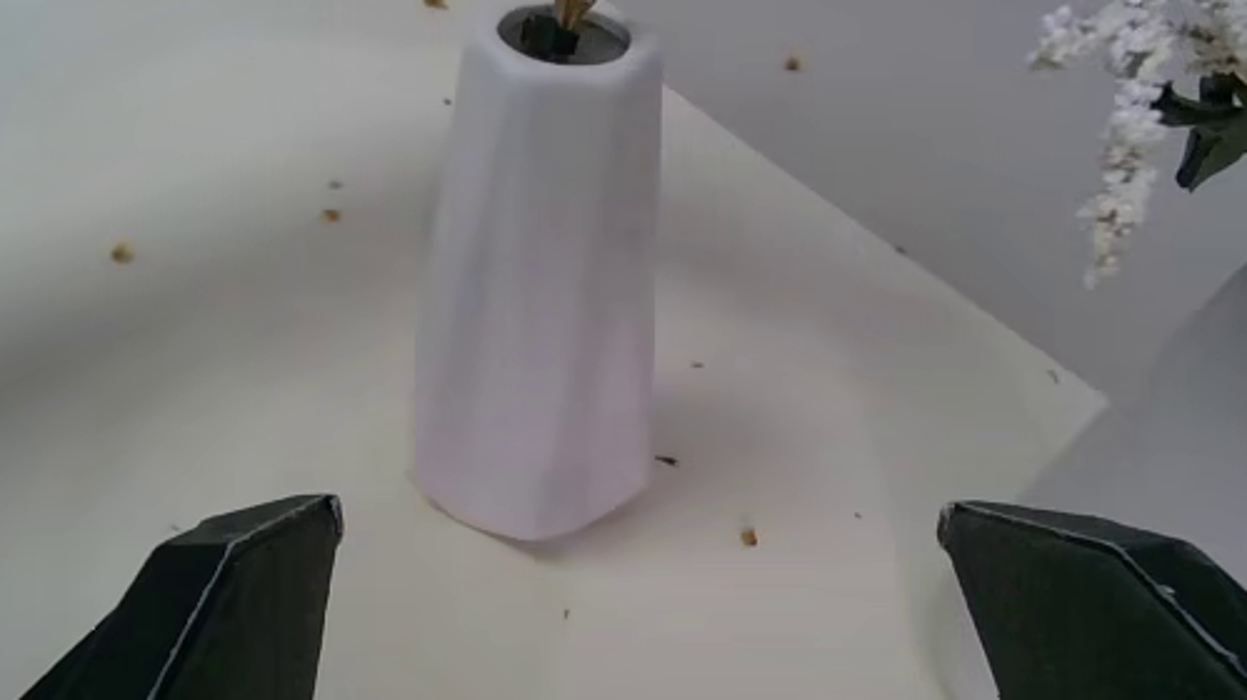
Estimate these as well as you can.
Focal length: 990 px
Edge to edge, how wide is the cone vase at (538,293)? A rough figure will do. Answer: around 6 centimetres
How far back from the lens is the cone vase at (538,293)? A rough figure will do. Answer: around 24 centimetres
